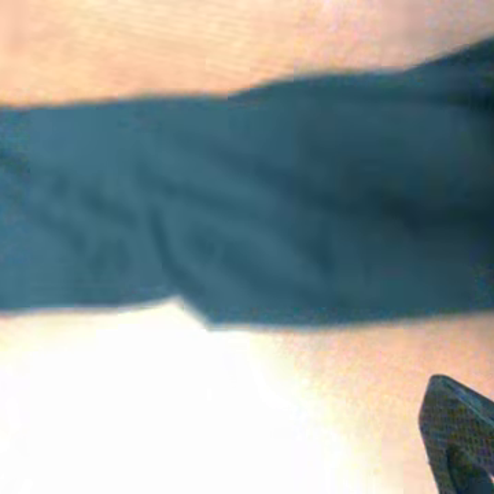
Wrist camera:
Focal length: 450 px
<question>How far away is the garment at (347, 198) from the hand's fingertips?</question>
<answer>About 22.8 centimeters.</answer>
